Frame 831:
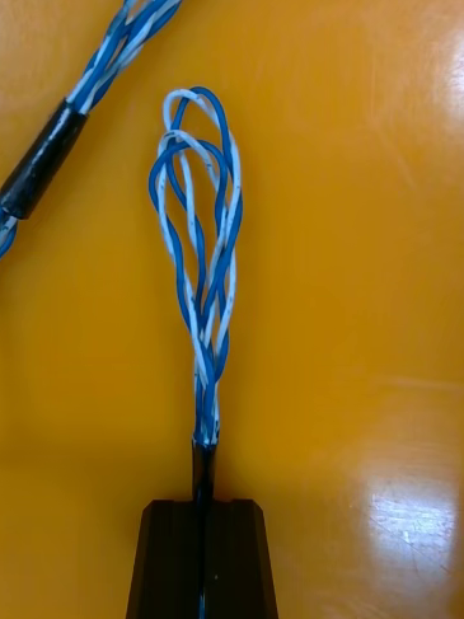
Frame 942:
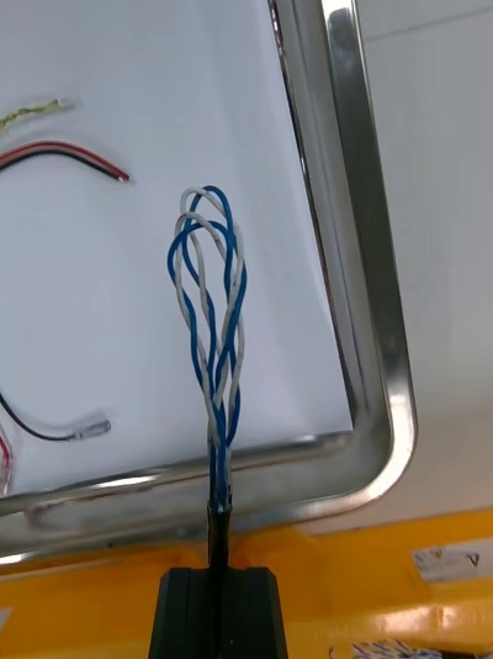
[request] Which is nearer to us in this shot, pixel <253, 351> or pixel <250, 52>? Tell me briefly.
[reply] Of pixel <253, 351> and pixel <250, 52>, the shallower in depth is pixel <250, 52>.
